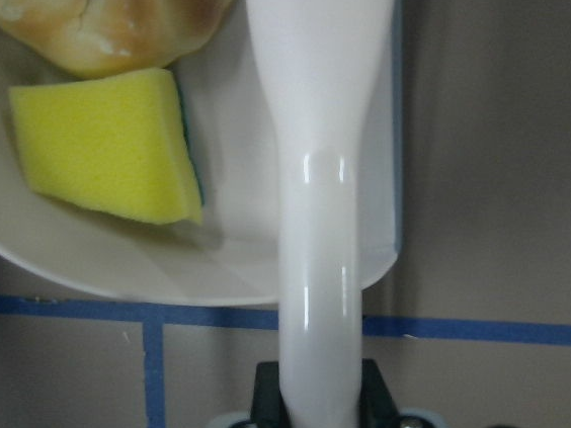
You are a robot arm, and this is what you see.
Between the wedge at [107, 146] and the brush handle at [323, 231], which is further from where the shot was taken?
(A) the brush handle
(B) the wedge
(B)

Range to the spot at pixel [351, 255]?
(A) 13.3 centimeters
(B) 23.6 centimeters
(A)

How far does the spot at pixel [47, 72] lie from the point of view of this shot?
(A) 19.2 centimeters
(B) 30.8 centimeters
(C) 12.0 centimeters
(A)

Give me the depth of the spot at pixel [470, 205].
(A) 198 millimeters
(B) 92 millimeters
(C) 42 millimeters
(A)

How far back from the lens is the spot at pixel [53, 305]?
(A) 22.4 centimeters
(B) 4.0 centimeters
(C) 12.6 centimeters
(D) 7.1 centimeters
(A)

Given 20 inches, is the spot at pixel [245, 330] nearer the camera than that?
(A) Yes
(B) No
(A)

